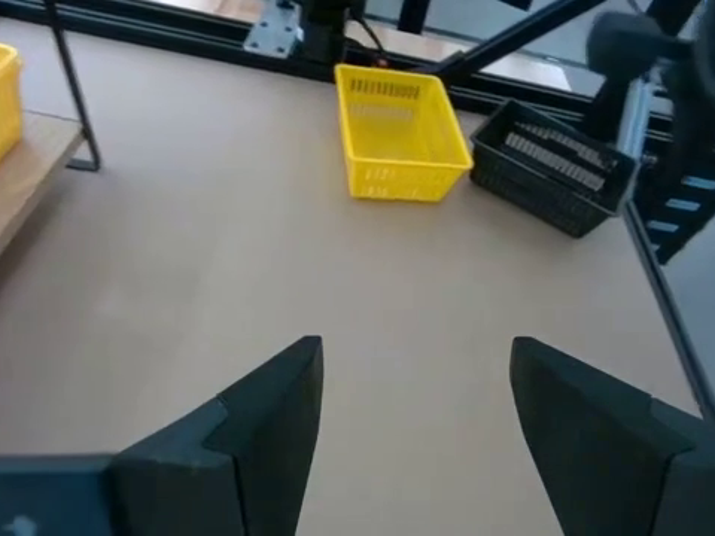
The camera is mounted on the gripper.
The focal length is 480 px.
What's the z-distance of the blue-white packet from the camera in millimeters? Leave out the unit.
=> Can't see any blue-white packet
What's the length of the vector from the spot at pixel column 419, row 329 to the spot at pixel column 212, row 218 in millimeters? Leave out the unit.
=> 205
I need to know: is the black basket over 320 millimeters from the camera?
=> Yes
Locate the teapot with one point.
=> Not in the image
